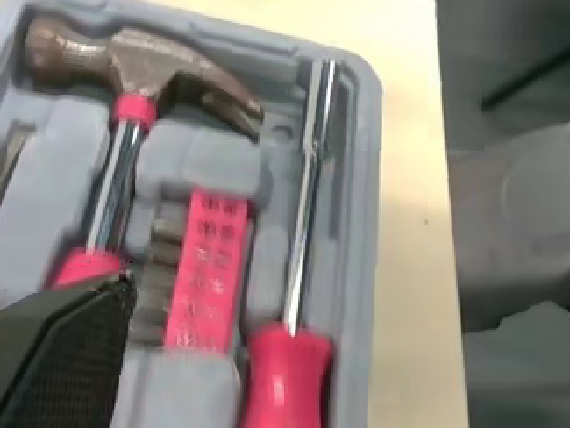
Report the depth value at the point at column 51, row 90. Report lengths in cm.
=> About 21.0 centimeters.
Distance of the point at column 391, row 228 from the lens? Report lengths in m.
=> Its depth is about 0.215 meters.
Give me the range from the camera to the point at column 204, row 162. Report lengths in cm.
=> 19.9 centimeters.
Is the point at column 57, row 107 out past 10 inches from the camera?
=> Nope.
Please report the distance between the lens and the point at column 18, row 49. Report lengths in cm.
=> Roughly 20.9 centimeters.
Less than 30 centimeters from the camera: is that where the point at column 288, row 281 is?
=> Yep.
